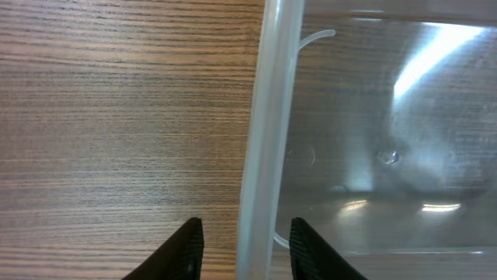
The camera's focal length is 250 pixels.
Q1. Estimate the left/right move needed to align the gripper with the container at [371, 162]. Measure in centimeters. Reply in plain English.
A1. The horizontal offset in the image from the tool tip to the container at [371, 162] is 8.0 cm to the right.

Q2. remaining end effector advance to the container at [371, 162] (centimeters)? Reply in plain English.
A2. The axial distance from the jaws to the container at [371, 162] is 7.0 cm.

